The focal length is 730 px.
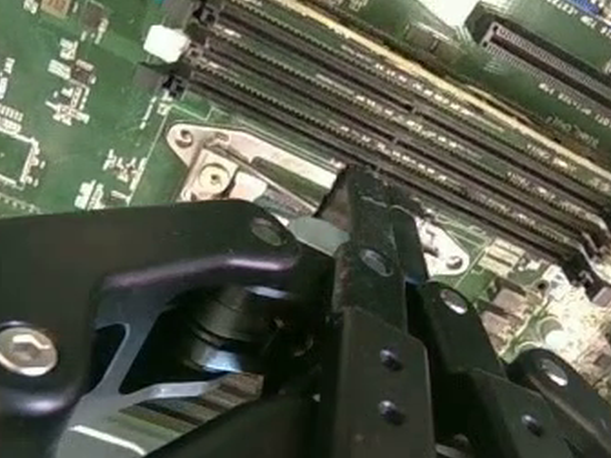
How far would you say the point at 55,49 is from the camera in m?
0.20

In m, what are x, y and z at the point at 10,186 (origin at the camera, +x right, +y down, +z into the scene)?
(-0.089, -0.013, 0.220)

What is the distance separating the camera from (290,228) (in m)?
0.13

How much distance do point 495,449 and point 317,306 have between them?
0.120ft

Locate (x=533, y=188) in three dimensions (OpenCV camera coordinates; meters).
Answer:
(0.070, -0.012, 0.220)

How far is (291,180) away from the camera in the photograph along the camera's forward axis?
0.705 feet

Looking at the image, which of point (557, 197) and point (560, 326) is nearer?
point (557, 197)

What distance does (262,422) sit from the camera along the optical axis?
8.1 cm

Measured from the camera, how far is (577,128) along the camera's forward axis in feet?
0.69

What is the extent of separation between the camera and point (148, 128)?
210mm

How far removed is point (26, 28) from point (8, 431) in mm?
156

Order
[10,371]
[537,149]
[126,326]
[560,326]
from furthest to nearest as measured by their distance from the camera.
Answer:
[560,326], [537,149], [126,326], [10,371]

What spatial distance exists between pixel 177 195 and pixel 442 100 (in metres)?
0.08

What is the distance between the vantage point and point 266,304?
0.11m

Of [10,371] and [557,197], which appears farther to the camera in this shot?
[557,197]

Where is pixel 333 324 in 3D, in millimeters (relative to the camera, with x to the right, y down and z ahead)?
(4, 13, 97)

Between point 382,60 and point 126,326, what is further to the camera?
point 382,60

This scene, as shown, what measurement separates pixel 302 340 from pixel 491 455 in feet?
0.12

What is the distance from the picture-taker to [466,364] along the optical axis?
106 millimetres

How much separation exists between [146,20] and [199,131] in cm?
3.3

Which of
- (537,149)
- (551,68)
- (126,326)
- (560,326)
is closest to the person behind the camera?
(126,326)

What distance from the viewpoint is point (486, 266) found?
0.23 metres

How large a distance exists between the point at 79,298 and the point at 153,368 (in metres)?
0.03
